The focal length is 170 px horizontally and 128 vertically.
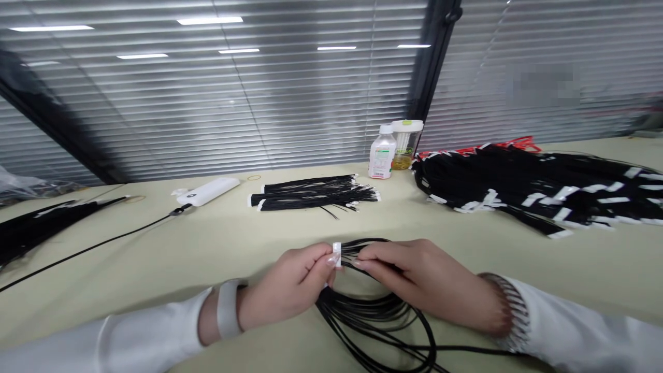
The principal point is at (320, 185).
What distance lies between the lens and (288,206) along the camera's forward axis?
37.9 cm

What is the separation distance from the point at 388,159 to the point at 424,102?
0.300m

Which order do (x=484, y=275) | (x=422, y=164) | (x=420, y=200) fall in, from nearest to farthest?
(x=484, y=275) → (x=420, y=200) → (x=422, y=164)

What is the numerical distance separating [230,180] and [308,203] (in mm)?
280

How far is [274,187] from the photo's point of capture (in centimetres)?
47.3

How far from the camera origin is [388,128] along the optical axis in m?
0.417

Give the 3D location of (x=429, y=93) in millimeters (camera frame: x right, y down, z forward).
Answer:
(321, -358, 499)

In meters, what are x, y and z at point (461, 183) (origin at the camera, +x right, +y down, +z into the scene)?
(0.314, -0.004, 0.375)

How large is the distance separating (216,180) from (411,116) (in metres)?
0.667

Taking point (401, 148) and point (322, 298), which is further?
point (401, 148)

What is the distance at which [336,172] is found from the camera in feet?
1.882

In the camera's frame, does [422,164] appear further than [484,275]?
Yes

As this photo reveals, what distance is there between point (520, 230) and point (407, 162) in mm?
322

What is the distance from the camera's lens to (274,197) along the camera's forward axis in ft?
1.379

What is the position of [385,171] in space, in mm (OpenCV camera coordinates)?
(181, -47, 465)

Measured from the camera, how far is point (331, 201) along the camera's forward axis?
0.381 m

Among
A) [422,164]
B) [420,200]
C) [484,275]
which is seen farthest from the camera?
[422,164]

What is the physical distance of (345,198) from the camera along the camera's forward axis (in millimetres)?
384

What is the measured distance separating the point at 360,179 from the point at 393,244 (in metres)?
0.345

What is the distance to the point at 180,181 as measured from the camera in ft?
2.200

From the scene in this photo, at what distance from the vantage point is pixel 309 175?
0.559 metres

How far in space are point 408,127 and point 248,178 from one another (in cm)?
51.2

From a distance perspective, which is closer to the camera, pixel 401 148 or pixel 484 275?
pixel 484 275
